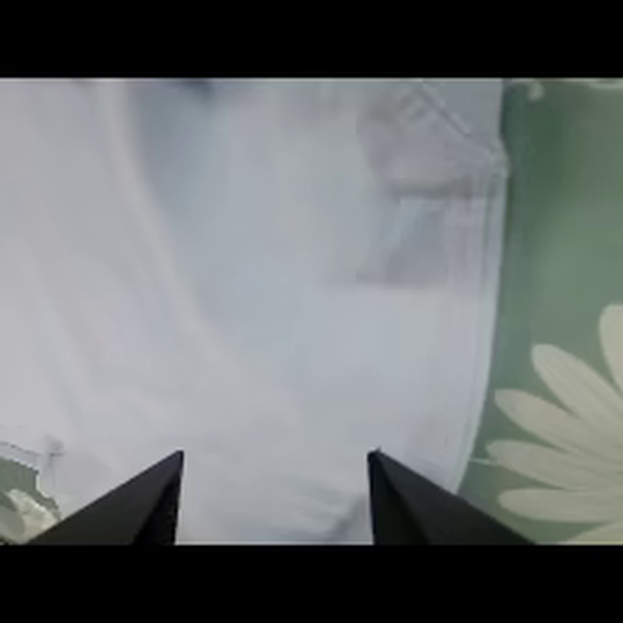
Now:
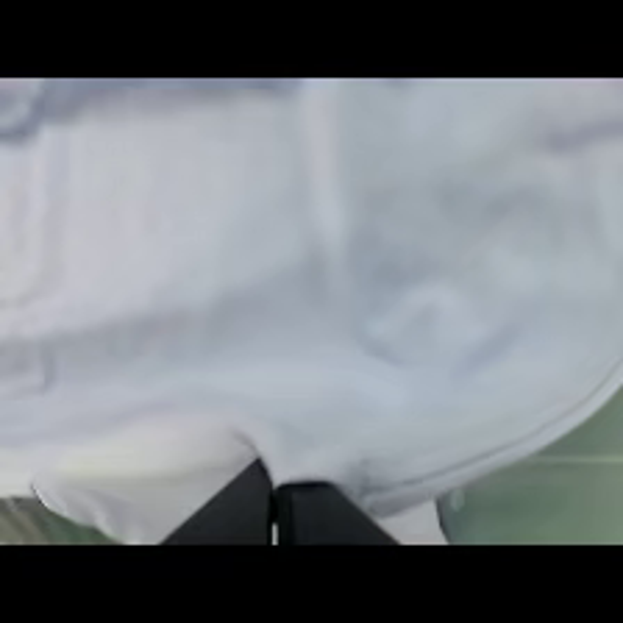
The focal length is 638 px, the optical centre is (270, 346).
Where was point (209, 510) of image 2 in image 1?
on the gripper
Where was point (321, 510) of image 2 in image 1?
on the gripper
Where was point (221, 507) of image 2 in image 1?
on the gripper
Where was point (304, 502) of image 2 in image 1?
on the gripper
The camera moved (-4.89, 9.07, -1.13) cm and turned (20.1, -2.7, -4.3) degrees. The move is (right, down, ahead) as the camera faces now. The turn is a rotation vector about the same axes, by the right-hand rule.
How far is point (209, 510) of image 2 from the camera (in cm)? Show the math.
Same point in image 1: it moves with the camera, so can't triangulate
Estimated depth ≈ 14.8 cm
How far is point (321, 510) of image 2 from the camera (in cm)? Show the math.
Same point in image 1: it moves with the camera, so can't triangulate
Estimated depth ≈ 14.9 cm
